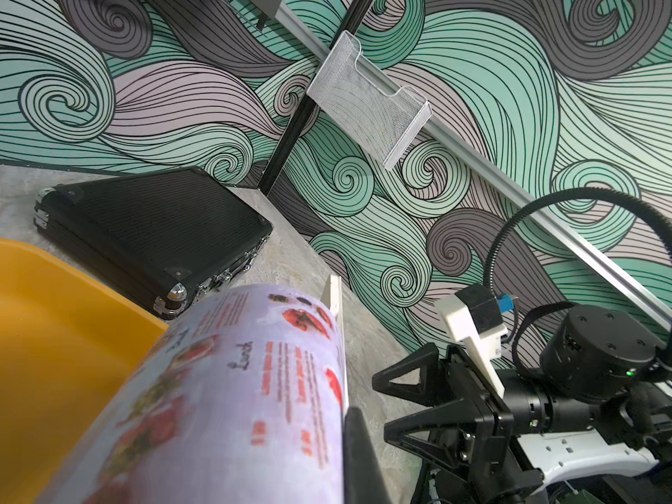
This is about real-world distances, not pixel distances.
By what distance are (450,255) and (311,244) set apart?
15.34 inches

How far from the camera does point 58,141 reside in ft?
1.560

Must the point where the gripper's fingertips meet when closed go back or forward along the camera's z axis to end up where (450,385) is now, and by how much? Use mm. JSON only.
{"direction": "forward", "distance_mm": 188}

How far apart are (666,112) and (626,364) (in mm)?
529

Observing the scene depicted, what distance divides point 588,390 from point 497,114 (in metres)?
0.545

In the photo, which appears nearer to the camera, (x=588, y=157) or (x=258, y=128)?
(x=588, y=157)

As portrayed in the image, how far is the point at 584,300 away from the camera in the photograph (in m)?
0.568

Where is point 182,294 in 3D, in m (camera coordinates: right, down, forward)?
(-0.192, 0.050, 0.356)

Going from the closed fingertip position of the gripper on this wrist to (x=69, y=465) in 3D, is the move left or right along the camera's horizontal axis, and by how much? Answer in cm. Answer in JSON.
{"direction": "left", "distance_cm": 6.7}

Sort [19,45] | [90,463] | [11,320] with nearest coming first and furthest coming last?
[90,463], [11,320], [19,45]

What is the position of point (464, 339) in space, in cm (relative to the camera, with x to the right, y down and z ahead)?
(11.5, 7.4, 25.1)

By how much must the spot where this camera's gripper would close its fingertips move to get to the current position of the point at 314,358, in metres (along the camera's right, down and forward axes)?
(-0.009, -0.018, 0.001)

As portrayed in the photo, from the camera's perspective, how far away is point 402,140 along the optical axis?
618mm

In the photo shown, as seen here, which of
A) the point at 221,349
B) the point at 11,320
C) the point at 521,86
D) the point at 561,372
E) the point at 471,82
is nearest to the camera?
the point at 221,349

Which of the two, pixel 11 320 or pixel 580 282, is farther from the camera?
pixel 580 282

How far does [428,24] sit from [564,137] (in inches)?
14.63

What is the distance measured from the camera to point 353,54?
647 mm

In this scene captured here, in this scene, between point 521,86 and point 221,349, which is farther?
point 521,86

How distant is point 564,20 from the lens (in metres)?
0.531

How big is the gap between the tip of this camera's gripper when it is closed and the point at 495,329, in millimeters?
203

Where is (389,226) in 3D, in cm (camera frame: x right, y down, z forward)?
(13.9, -6.1, 73.3)

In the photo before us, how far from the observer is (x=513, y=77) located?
57.9 centimetres

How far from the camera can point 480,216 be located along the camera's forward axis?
63.6 cm

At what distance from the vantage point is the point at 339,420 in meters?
0.082

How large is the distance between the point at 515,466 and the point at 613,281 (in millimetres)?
402

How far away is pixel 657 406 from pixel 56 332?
0.589 m

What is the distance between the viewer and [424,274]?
2.319ft
